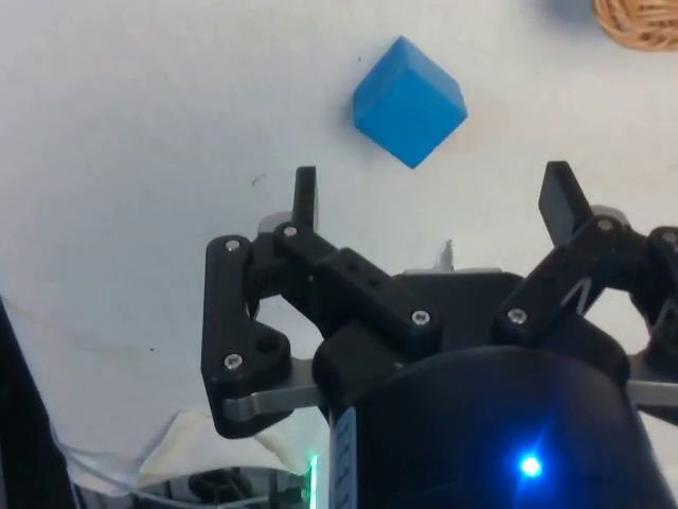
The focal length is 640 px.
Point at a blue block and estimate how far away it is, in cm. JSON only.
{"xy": [408, 103], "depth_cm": 37.2}
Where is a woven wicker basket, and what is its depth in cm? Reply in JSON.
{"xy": [639, 23], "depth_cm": 33.7}
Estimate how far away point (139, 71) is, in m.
0.420
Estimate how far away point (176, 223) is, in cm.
49.6
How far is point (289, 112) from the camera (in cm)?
43.7
